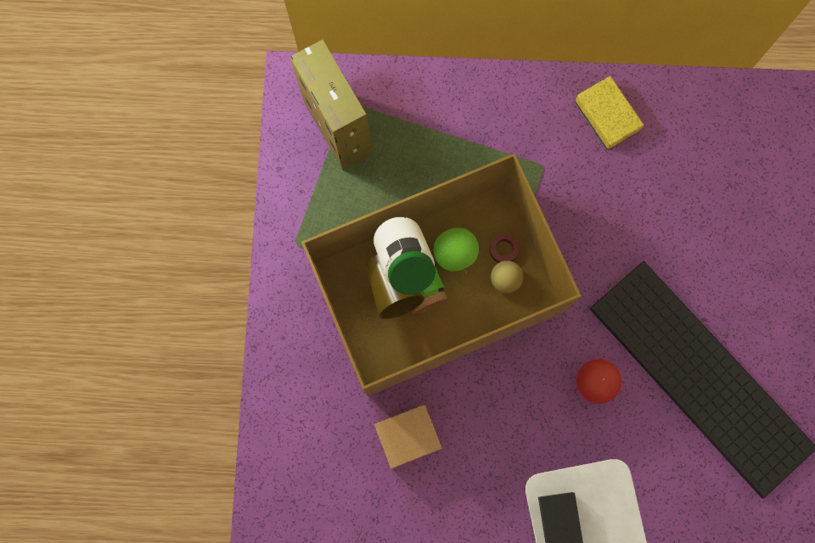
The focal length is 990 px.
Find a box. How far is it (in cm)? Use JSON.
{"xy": [332, 104], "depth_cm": 160.6}
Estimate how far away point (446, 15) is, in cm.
215.5
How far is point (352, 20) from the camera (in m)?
2.20
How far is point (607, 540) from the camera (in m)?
1.53
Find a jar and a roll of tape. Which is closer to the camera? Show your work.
Jar: at (404, 255), depth ≈ 153.4 cm
Roll of tape: at (508, 240), depth ≈ 176.0 cm
Comparison: 153.4 < 176.0
Answer: jar
